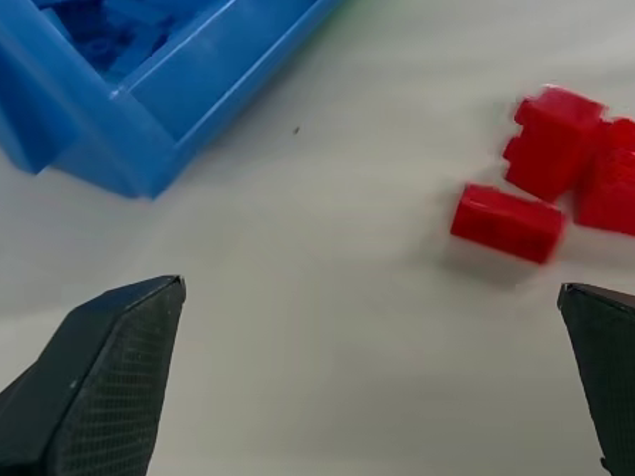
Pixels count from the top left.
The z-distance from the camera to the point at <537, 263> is 17.2 centimetres.
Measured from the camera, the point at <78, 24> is 25.8 centimetres away.
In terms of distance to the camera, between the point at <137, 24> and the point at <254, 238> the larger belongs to the point at <137, 24>.
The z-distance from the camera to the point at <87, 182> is 20.2 centimetres.
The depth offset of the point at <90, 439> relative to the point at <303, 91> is -16.3 centimetres.
